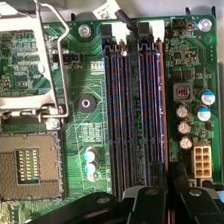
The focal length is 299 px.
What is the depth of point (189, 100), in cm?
17.3
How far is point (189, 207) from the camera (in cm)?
10.4
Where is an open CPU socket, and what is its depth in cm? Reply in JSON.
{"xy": [26, 170], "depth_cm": 18.2}
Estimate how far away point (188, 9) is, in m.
0.187
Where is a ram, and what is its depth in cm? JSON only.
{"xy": [163, 121], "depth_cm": 17.1}
